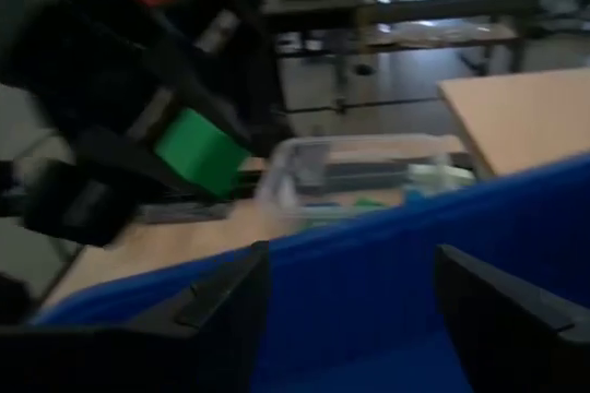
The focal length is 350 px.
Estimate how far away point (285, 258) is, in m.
0.30
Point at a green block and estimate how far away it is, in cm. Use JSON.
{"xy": [203, 154], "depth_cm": 17.2}
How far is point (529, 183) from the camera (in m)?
0.32
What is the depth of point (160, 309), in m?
0.07
